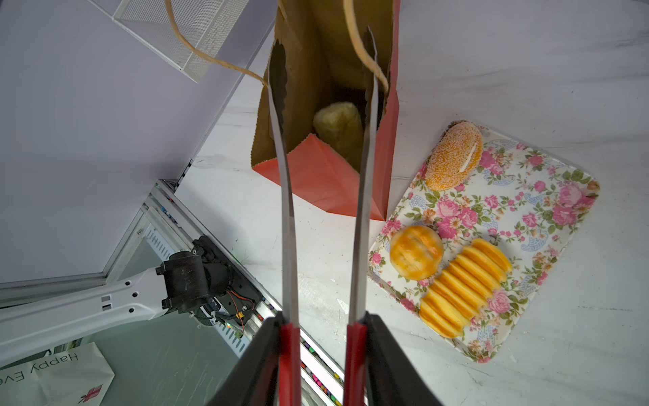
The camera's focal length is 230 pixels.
How far off is the round yellow bun located at 415,244 from whoever took this picture, in cm? -> 34.2
Kindly provide the distance between the paper bag located at 68,378 and the round yellow bun located at 415,244. [cm] -> 75.3
how wide would u say the round yellow bun located at 415,244 is
[cm] -> 7.5
How far back from the lens is the paper bag located at 68,378, in cm? -> 48.4
